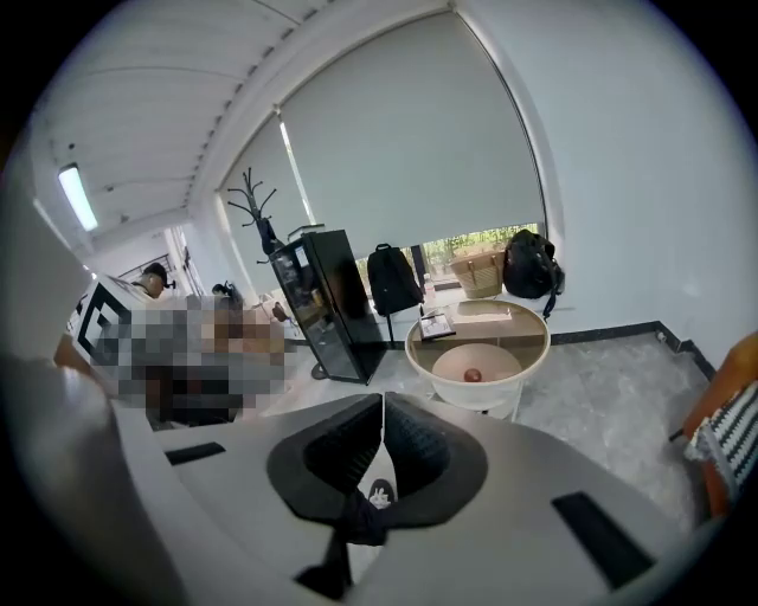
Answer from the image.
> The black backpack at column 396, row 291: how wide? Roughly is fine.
0.3 meters.
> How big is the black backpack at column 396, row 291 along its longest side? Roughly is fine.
0.5 meters.
